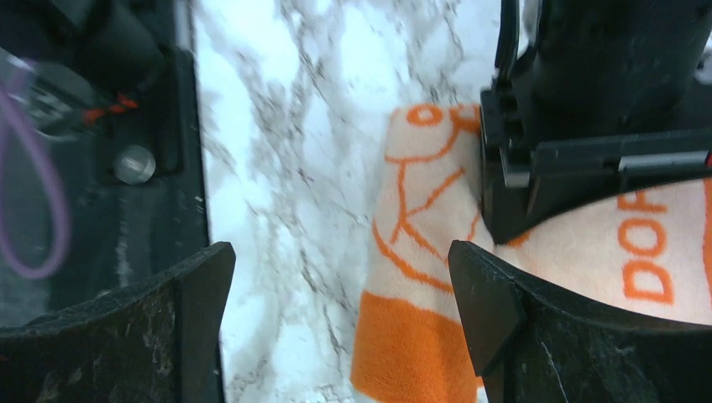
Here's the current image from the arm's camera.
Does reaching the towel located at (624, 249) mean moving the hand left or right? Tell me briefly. Right, that's it.
